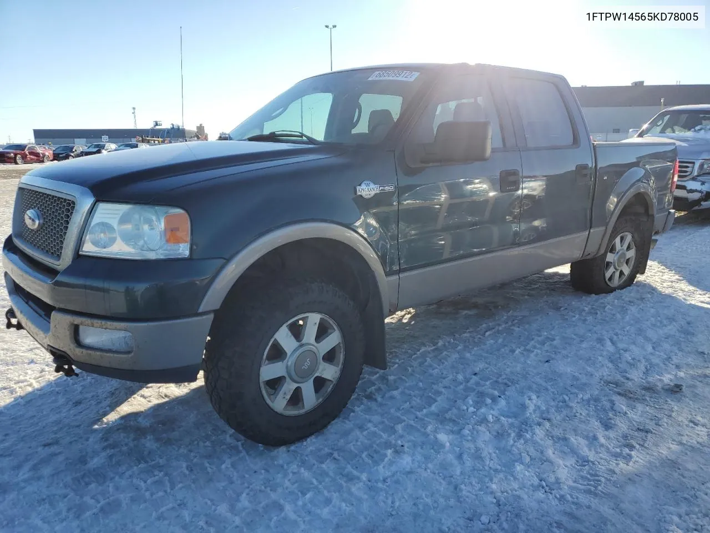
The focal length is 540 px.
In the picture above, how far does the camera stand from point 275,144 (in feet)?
10.1

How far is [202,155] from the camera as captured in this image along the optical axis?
267cm

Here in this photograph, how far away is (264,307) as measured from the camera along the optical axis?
242cm

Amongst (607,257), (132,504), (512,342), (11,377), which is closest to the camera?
(132,504)

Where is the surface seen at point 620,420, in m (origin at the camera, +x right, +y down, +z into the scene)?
(1.40, 0.81, 2.82)

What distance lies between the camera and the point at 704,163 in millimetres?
8703

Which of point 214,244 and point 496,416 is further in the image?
point 496,416

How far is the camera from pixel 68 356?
7.48ft

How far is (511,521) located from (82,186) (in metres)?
2.25

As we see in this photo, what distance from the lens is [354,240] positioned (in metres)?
2.68

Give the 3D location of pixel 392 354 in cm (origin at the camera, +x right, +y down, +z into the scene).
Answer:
(26, 61, 372)

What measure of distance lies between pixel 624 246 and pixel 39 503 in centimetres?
483

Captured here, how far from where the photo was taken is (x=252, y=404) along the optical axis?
7.99 ft

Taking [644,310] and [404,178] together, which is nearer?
[404,178]

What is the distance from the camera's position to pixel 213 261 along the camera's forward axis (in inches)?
87.6

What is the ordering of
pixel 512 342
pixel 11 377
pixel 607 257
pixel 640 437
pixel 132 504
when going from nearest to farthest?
1. pixel 132 504
2. pixel 640 437
3. pixel 11 377
4. pixel 512 342
5. pixel 607 257

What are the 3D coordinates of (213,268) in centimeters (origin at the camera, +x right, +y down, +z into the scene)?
(-59, 1, 222)

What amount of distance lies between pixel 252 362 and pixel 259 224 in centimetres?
61

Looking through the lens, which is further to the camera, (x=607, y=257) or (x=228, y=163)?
(x=607, y=257)

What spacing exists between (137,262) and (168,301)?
200 millimetres

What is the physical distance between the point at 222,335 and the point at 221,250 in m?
0.41

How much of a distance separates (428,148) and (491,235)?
2.74 ft

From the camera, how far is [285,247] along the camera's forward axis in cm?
262
